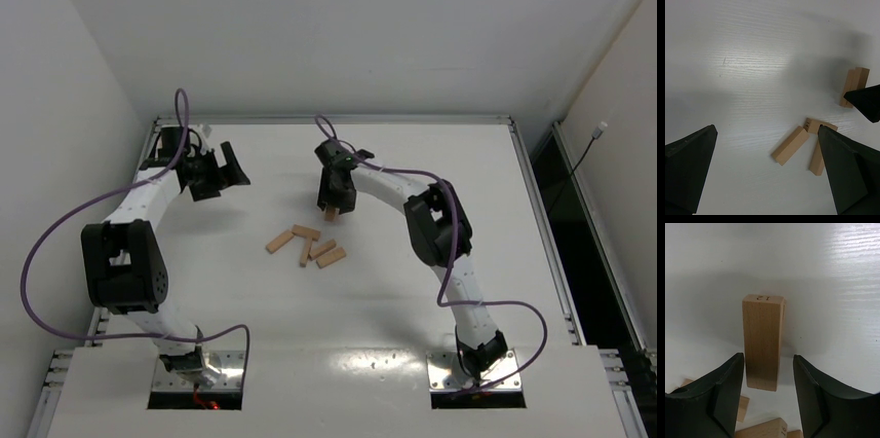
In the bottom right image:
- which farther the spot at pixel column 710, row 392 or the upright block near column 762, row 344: the upright block near column 762, row 344
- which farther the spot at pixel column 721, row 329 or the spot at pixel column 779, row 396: the spot at pixel column 779, row 396
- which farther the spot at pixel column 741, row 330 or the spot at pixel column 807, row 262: the spot at pixel column 741, row 330
